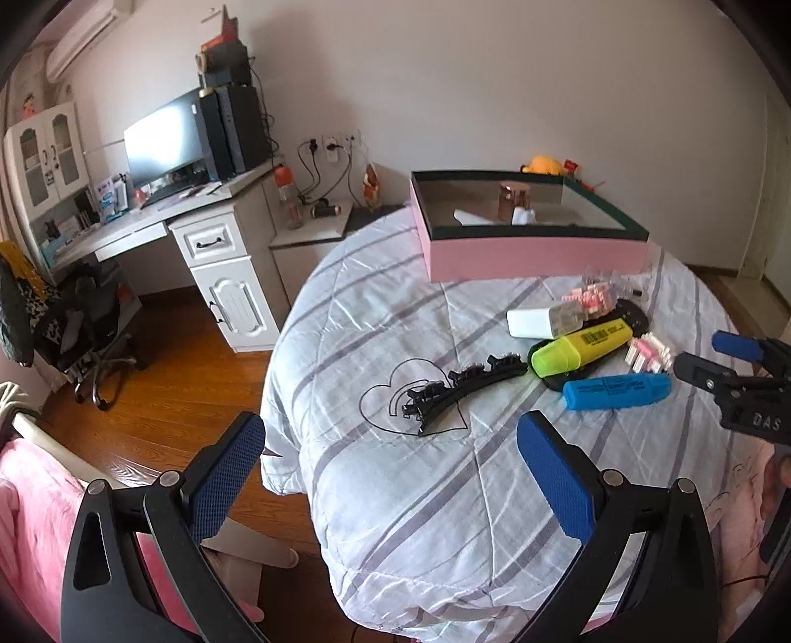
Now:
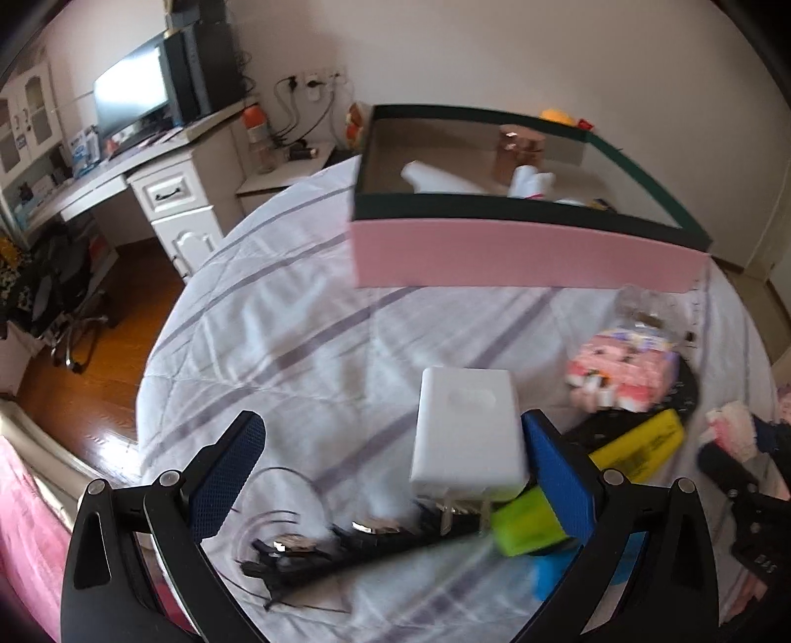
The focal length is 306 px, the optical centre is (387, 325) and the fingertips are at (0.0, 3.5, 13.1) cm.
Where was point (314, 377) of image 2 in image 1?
[420, 321]
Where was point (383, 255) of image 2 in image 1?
[447, 262]
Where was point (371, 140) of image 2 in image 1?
[420, 198]
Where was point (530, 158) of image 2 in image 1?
[522, 202]
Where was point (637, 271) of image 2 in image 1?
[597, 261]
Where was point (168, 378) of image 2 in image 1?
[315, 332]
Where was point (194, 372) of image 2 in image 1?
[337, 326]
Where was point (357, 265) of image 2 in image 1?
[430, 269]
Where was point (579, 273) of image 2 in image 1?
[557, 266]
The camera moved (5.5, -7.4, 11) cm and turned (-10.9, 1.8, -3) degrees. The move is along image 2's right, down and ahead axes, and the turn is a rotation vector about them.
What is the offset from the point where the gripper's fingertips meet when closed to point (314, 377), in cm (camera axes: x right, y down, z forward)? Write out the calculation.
In image 1: (420, 321)
Lens distortion: small
Corrected for the turn = (420, 321) rotated by (10.9, -1.8, 3) degrees = (413, 264)
Shift in y = 264 - 377 = -113 px
Pixels from centre = 264 - 325 = -61 px
Depth = (focal length * move down - pixels from centre * move ahead) / shift = (306 * (-7.4) - (-61) * 11) / (-113) = (-2264.4 - (-671)) / (-113) = -1593.4 / (-113) = 14.1 cm
Right of the camera ~ -3.5 cm
Down from the camera ~ 2.5 cm
Offset = (right, down, depth) - fingertips = (-3.5, 2.5, 14.1) - (0.0, 3.5, 13.1) = (-3.5, -1.0, 1.0) cm
Would the fingertips close on that exact spot? maybe
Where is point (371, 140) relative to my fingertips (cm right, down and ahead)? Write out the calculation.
In image 1: (420, 198)
Lens distortion: too large to triangulate
Depth ~ 22.0 cm
Right of the camera ~ -1.4 cm
Down from the camera ~ -15.3 cm
Offset = (right, down, depth) - fingertips = (-1.4, -15.3, 22.0) - (0.0, 3.5, 13.1) = (-1.4, -18.8, 8.9) cm
Would the fingertips close on that exact spot? no
